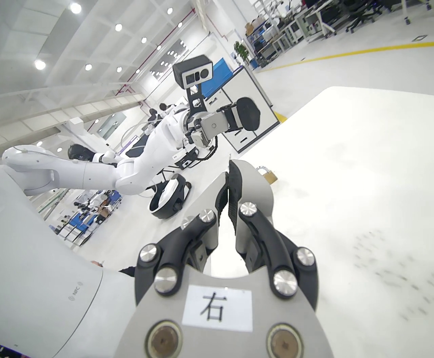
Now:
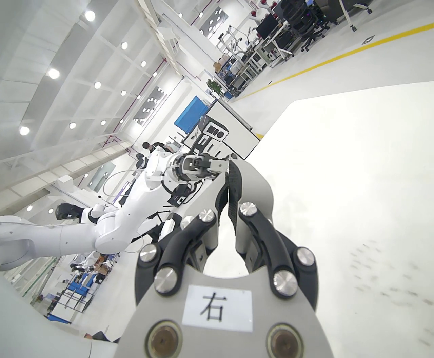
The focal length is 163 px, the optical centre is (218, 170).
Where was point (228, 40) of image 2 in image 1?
[267, 0]
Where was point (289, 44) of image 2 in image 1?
[333, 20]
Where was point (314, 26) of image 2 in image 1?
[366, 7]
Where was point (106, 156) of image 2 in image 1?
[118, 105]
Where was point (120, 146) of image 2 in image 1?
[133, 98]
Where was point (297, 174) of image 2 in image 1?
[320, 160]
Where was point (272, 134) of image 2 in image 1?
[300, 117]
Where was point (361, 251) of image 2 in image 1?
[366, 237]
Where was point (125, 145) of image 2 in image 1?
[138, 97]
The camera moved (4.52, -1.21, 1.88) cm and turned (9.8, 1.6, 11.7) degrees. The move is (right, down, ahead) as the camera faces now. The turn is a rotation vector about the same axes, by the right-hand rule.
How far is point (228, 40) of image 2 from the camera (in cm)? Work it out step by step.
Match in image 1: (267, 0)
Lens distortion: too large to triangulate
Depth by eye ~ 547.6 cm
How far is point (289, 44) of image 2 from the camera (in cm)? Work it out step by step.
Match in image 1: (333, 20)
Lens distortion: too large to triangulate
Depth by eye ~ 443.7 cm
